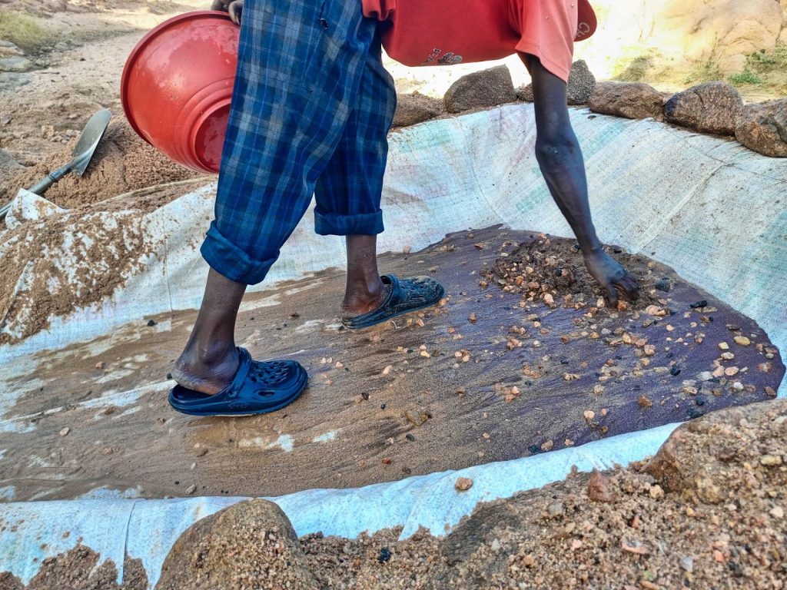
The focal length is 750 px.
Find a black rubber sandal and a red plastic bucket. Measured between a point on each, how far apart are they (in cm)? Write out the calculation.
Black rubber sandal: at (247, 390), depth ~ 153.1 cm
Red plastic bucket: at (184, 87), depth ~ 143.6 cm
Offset across the image ~ 59.9 cm
Depth offset = 153.1 - 143.6 = 9.5 cm
Total distance = sqrt(offset across the image**2 + depth offset**2) = sqrt(59.9**2 + 9.5**2) = 60.6 cm
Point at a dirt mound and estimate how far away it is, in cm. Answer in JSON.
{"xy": [570, 274], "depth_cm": 187.8}
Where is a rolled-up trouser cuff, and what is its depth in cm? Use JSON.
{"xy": [233, 259], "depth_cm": 137.4}
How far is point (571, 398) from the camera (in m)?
1.497
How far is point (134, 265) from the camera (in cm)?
211.7
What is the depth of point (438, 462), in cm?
139.3
